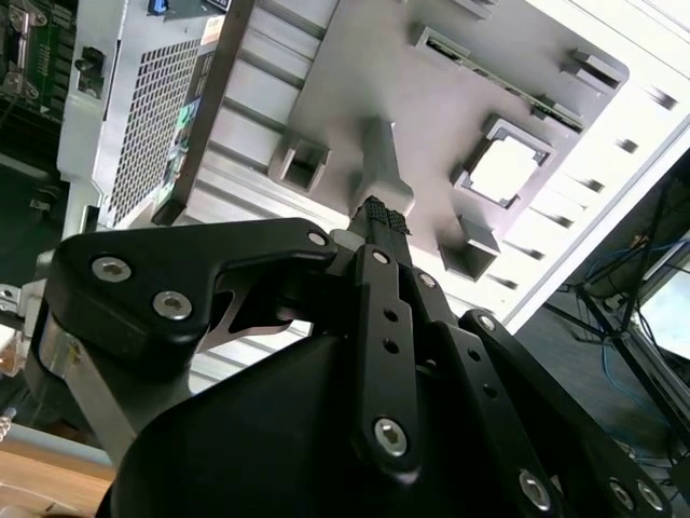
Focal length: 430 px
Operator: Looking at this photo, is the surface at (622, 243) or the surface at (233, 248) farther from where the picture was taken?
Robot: The surface at (622, 243).
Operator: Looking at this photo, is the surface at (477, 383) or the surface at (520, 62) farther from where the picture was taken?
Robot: The surface at (520, 62).
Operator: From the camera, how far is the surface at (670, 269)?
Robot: About 123 cm.
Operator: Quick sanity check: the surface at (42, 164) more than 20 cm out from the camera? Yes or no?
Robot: Yes.
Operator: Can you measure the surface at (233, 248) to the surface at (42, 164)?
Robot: About 36 cm.
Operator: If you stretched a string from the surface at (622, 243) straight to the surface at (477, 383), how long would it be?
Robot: About 152 cm.
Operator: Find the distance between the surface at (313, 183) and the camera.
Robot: About 33 cm.
